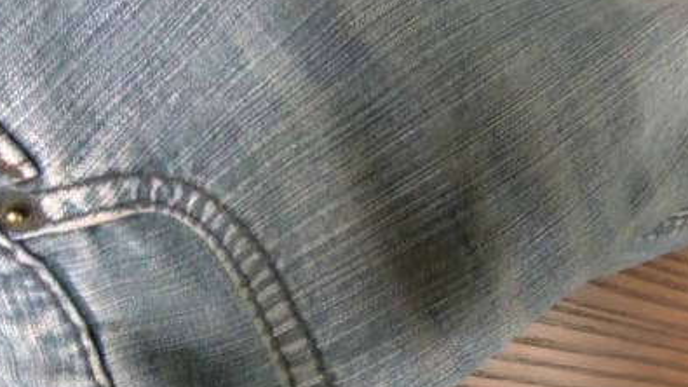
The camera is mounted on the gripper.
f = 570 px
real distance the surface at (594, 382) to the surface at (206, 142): 17 cm
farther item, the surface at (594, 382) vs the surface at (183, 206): the surface at (594, 382)
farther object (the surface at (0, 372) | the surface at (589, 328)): the surface at (589, 328)
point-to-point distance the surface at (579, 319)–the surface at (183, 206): 14 cm
